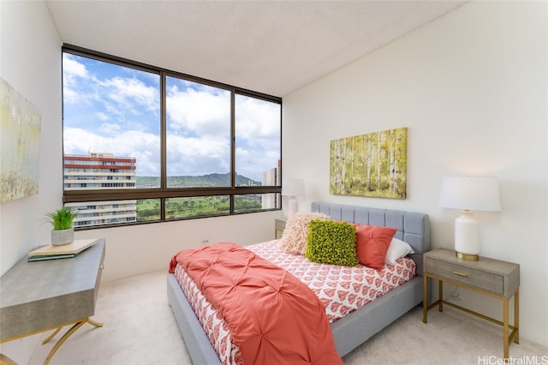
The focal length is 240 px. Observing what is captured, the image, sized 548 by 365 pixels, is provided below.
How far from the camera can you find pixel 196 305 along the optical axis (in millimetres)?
1703

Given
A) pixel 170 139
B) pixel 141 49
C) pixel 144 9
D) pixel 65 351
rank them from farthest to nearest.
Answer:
pixel 170 139 > pixel 141 49 > pixel 144 9 > pixel 65 351

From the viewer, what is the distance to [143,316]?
225cm

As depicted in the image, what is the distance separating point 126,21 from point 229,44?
40.4 inches

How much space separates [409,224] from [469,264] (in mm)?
632

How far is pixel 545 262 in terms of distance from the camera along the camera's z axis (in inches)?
72.2

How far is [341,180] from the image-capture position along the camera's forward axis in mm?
3340

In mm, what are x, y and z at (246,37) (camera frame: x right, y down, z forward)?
(-307, -1600, 2619)

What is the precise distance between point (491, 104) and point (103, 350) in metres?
3.76

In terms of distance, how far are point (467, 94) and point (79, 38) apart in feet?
13.3

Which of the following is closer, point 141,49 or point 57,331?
point 57,331

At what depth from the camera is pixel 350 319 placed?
171cm

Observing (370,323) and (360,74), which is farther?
(360,74)

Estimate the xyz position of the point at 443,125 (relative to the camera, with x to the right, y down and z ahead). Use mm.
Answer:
(1694, -570, 2379)

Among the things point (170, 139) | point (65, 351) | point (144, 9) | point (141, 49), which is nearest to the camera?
point (65, 351)

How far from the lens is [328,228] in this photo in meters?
2.37

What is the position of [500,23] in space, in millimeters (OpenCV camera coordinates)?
(1918, -1345, 2012)

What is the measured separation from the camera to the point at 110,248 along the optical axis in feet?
9.87

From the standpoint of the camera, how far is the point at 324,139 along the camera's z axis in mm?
3664

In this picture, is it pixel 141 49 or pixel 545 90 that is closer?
pixel 545 90

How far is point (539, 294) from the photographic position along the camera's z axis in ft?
6.09

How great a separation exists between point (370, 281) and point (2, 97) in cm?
267

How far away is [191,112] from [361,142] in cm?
253
